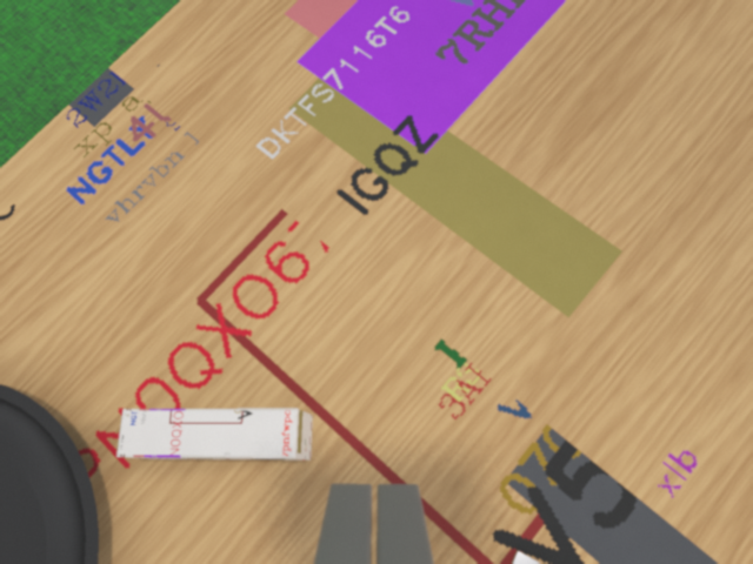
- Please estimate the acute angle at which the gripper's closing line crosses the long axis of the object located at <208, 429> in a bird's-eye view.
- Approx. 0°
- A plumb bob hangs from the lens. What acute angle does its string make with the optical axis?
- Approx. 18°
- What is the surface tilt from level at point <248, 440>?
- Approx. 0°
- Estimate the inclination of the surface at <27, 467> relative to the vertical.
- Approx. 72°
